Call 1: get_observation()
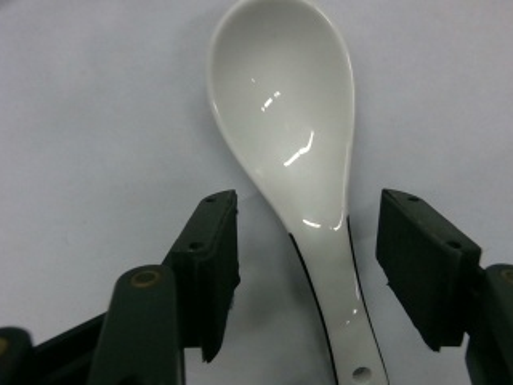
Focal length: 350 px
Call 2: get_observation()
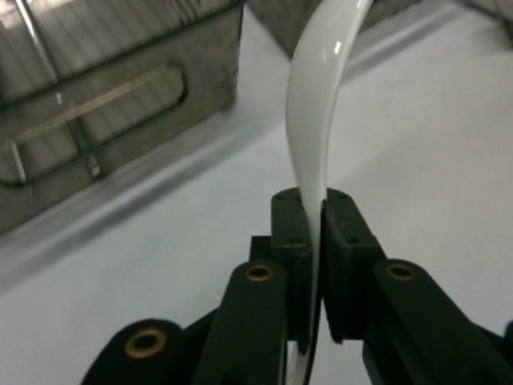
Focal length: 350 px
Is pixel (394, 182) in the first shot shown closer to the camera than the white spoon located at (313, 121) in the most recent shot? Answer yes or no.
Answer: No.
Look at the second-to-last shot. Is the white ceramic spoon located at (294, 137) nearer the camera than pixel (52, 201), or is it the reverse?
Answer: The white ceramic spoon located at (294, 137).
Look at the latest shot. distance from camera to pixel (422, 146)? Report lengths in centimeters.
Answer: About 20.7 cm.
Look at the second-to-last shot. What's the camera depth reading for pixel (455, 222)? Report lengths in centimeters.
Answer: About 11.5 cm.
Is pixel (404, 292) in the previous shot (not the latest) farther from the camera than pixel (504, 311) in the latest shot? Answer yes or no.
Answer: No.
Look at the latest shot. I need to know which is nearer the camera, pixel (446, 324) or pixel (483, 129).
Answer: Pixel (446, 324).
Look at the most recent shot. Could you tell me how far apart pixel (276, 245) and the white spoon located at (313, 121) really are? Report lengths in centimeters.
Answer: About 3.8 cm.
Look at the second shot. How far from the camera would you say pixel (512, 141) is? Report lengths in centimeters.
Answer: About 21.3 cm.
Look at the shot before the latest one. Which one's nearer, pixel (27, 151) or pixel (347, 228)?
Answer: Pixel (347, 228).
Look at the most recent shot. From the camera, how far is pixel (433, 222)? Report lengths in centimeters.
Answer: About 19.1 cm.
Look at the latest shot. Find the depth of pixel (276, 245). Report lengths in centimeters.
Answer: About 7.9 cm.
